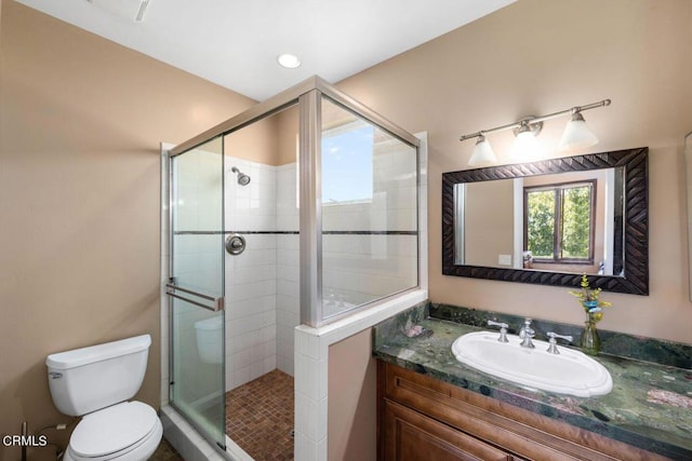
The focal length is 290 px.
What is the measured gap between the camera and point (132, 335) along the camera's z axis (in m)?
1.90

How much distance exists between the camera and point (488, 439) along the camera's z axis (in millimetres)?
1091

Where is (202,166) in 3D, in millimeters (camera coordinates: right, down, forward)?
(-951, -424, 1903)

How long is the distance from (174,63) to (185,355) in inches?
82.7

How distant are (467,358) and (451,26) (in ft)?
6.15

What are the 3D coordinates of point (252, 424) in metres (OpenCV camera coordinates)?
(-0.66, 1.37, 2.02)

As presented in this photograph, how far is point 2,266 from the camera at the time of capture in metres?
1.47

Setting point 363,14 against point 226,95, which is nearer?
point 363,14

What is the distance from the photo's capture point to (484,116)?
167 cm

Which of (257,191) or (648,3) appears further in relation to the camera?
(257,191)

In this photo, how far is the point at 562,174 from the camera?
1430 mm

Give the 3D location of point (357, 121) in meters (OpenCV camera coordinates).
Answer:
(0.06, -0.58, 1.53)

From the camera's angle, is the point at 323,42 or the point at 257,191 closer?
the point at 323,42

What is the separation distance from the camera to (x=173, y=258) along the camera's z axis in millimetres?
2084

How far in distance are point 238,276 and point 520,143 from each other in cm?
229

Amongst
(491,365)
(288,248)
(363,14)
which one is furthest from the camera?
(288,248)

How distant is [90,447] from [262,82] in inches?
97.3

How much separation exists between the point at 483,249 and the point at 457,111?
0.86 meters

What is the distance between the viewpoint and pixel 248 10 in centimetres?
160

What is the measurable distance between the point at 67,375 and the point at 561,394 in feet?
7.51

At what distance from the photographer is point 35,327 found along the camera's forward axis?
5.09 ft

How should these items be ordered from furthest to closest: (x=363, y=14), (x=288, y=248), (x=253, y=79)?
(x=288, y=248), (x=253, y=79), (x=363, y=14)

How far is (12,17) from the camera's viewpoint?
59.6 inches
